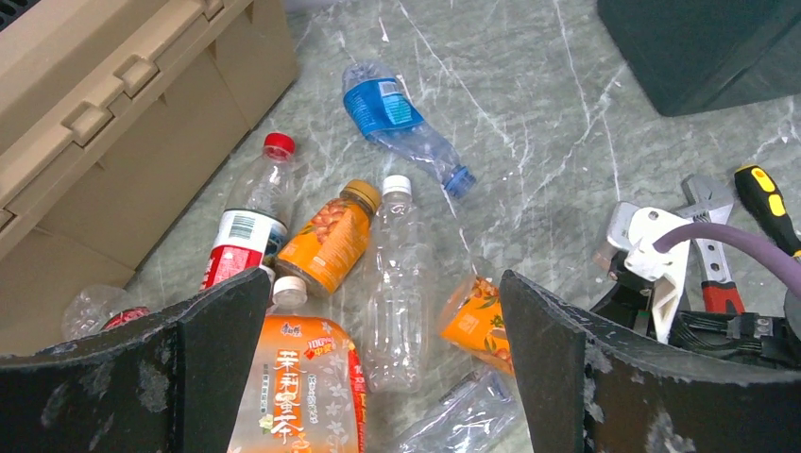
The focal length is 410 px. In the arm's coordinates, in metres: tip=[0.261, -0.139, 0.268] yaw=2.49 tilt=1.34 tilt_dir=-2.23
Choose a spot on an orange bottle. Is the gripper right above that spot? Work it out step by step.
Orange bottle: at (318, 257)
Where the gripper would land: (391, 359)
Offset right in the image ~ -0.065 m
Offset up in the image ~ 0.086 m
Image right, in the arm's axes = (cos(yaw), sin(yaw)) = (cos(2.49), sin(2.49)) = (-0.795, 0.606)
Image up, in the arm's axes = (-sin(yaw), cos(yaw)) = (-0.606, -0.795)
Move = offset right * image right + offset up * image up = -0.065 * (-0.795, 0.606) + 0.086 * (-0.606, -0.795) = (0.000, -0.108) m
New position = tip + move = (0.261, -0.139) + (0.000, -0.108) = (0.261, -0.247) m
Length of the move = sqrt(0.000**2 + (-0.108)**2) = 0.108 m
Lined up (within 0.02 m)? 0.108 >= 0.02, so no
